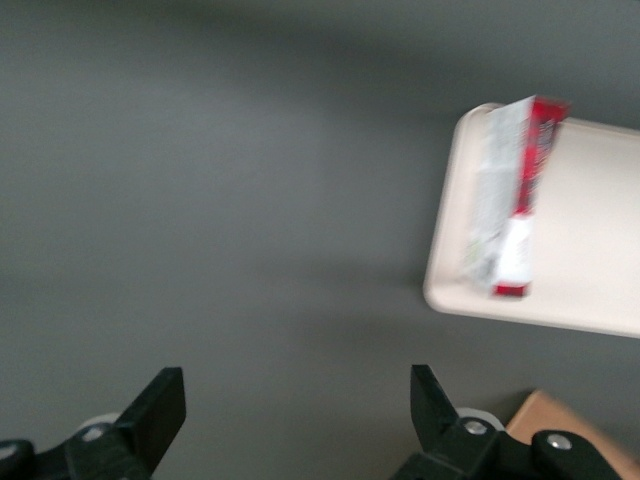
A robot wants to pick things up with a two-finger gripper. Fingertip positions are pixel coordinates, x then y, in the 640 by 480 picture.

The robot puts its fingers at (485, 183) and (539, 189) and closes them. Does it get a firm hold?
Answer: Yes

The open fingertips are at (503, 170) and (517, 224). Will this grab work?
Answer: No

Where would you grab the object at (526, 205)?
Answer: [[478, 210], [533, 241]]

